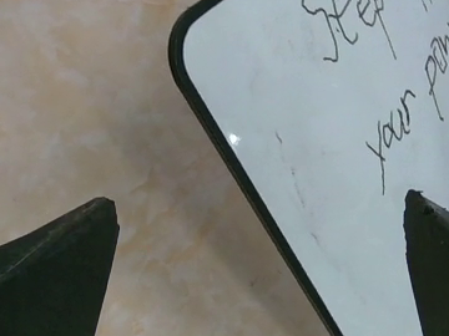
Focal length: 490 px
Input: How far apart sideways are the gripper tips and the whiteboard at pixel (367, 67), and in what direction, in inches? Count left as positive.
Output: -2.7
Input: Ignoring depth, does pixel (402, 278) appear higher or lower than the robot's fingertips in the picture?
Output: lower
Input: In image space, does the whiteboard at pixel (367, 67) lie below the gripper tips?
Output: no
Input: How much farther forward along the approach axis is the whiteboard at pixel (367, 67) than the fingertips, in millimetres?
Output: 157
